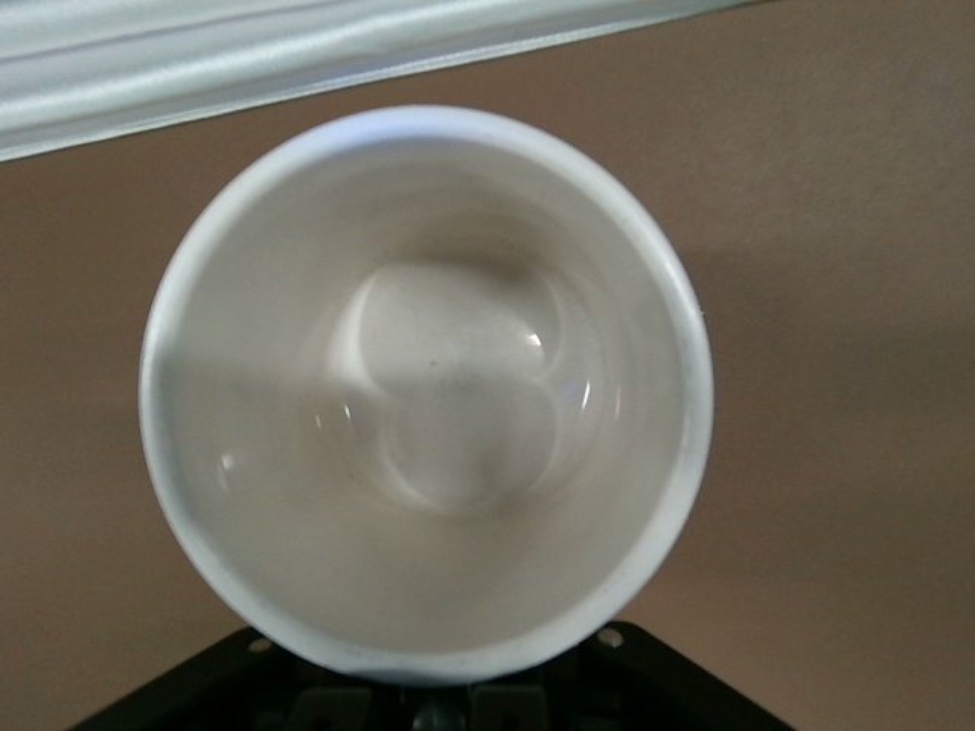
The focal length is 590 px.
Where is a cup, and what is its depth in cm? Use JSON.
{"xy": [424, 387], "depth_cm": 17.9}
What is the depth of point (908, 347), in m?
0.213
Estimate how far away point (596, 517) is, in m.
0.126
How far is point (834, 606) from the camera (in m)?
0.225
